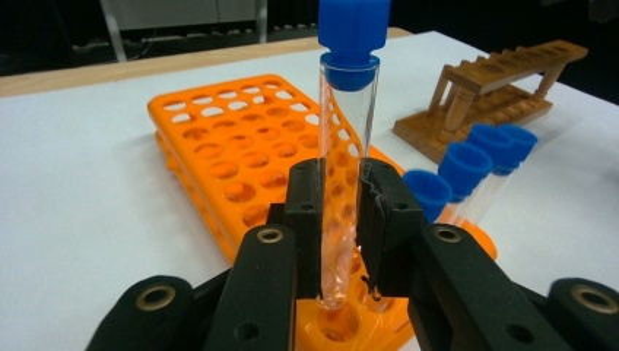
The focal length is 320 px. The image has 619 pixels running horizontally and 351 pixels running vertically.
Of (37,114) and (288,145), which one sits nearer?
(288,145)

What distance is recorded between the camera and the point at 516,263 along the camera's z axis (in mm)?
230

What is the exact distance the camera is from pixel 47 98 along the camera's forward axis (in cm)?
31.9

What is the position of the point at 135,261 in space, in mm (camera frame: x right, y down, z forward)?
(-110, 53, 198)

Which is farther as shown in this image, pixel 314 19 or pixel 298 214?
pixel 314 19

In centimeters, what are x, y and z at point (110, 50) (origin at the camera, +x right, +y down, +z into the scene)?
(-115.1, -72.4, 181.4)

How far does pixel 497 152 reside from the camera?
12.2cm

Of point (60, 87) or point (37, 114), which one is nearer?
point (37, 114)

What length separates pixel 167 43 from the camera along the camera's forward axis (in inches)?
77.41

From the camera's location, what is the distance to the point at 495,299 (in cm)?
5.3

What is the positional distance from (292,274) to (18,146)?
316 mm

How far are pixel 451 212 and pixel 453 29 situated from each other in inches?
50.47

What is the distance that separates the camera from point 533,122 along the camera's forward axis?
405 millimetres

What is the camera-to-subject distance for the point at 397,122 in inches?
13.21

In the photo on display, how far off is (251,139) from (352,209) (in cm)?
15.4

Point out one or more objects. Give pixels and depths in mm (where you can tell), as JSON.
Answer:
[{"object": "orange rack", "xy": [234, 146], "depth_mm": 220}, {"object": "clear tube", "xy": [340, 182]}]

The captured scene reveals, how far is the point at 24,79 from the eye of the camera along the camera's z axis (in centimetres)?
37.5

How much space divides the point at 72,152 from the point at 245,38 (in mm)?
2123
